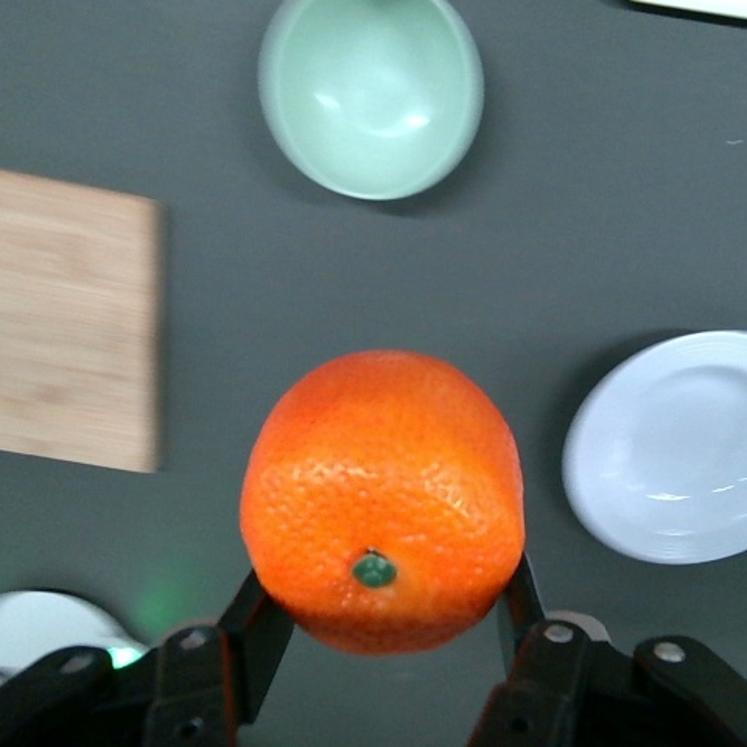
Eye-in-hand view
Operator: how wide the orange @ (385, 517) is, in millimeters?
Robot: I'd say 62 millimeters.
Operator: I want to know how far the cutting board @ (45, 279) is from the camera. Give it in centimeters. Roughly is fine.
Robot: Maybe 47 centimeters.
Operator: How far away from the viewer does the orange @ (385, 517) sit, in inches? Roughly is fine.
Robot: Estimated at 5 inches.
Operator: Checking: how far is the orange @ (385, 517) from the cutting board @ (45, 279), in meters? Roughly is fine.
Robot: About 0.47 meters, straight-line.
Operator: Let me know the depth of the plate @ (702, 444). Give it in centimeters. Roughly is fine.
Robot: About 52 centimeters.
